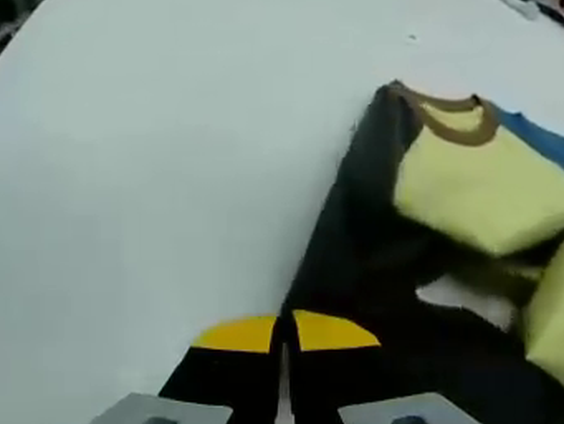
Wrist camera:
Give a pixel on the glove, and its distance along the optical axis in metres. I can't see the glove here.
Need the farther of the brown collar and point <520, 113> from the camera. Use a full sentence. Seen from the camera, of the brown collar and point <520, 113> the further one is point <520, 113>.
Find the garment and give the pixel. <475, 257>
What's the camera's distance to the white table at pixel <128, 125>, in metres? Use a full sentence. Measured from the camera, the white table at pixel <128, 125> is 0.223 metres away.
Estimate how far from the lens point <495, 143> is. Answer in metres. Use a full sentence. Relative to the camera, point <495, 143> sits at a depth of 0.274 metres.
